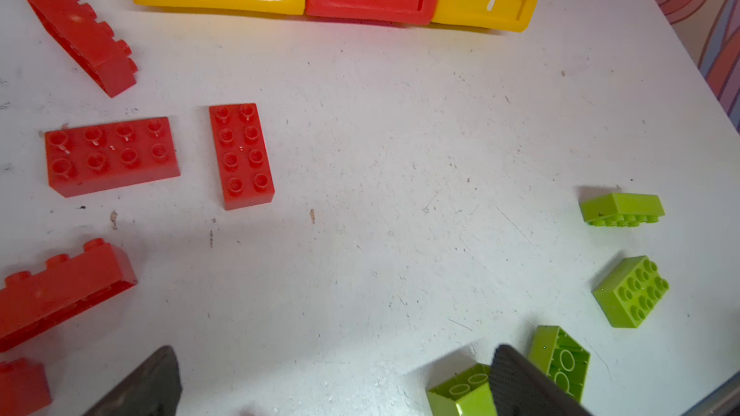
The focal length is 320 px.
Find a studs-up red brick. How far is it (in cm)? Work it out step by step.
Location: (247, 181)
Opposite edges: (234, 105), (250, 205)
Span in the image = sqrt((250 - 234)**2 + (205 - 105)**2) = 101 px
Physical span ~ 6.6 cm
Depth = focal length * physical span / span in the image = 320 * 6.6 / 101 = 20.9 cm
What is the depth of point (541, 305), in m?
0.267
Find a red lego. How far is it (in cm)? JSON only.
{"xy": [100, 53], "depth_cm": 19.2}
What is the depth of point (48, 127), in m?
0.199
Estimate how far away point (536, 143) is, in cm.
32.9
